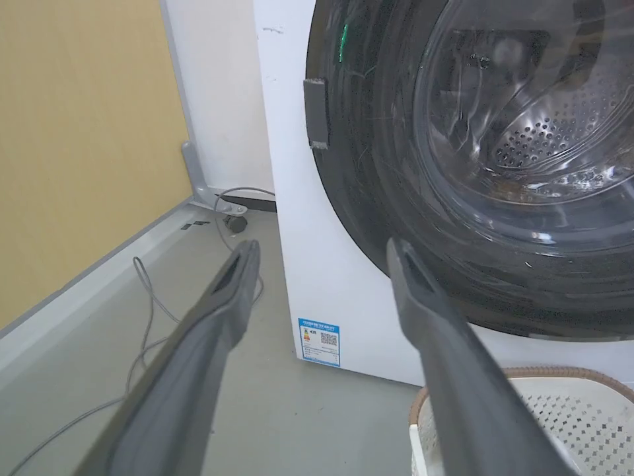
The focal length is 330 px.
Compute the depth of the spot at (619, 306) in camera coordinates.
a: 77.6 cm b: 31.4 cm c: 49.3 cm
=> b
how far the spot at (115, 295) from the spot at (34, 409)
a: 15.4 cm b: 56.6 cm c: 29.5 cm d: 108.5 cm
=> c
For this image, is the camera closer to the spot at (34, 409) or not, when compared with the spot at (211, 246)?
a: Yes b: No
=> a
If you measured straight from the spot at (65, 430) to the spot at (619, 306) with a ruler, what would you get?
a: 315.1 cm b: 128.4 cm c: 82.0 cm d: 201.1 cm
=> c
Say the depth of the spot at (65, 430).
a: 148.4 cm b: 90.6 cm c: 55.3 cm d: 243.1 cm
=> c
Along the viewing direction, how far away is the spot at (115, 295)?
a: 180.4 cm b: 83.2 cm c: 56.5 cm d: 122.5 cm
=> b
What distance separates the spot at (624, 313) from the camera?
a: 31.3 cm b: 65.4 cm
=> a
